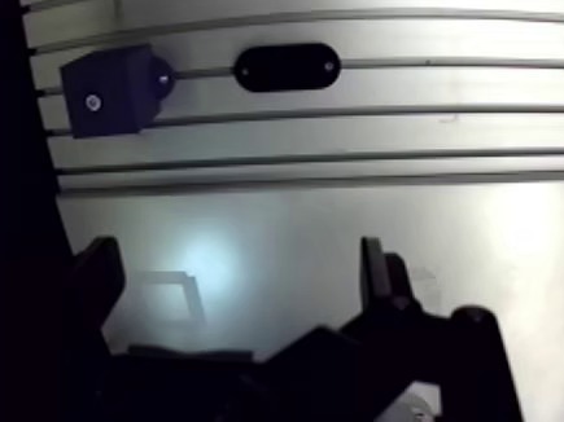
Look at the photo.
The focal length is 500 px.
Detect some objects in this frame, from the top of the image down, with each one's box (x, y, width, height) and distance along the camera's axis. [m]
- black oval plate: [233, 43, 108, 49], 0.471 m
- purple plastic block: [61, 45, 113, 94], 0.426 m

